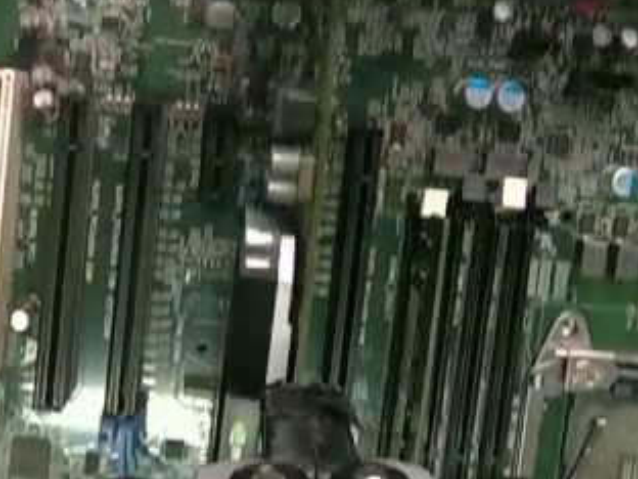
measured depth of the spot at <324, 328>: 24 centimetres
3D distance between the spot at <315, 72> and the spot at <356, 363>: 8 centimetres
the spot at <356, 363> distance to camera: 24 centimetres
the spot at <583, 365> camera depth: 25 centimetres
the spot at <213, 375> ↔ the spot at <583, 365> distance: 11 centimetres
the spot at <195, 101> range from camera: 23 centimetres
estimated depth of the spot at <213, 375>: 24 centimetres
